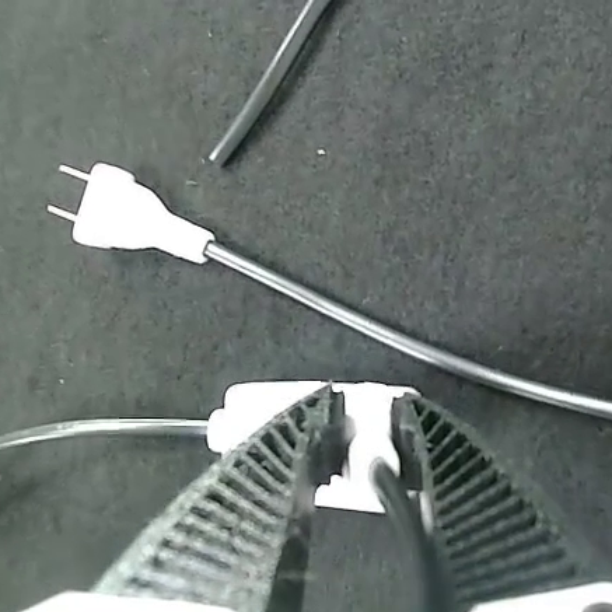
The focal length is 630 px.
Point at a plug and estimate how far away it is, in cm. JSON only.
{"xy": [123, 220], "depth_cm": 18.0}
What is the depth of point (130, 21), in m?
0.19
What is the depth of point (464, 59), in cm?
16.1
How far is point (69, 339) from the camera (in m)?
0.20
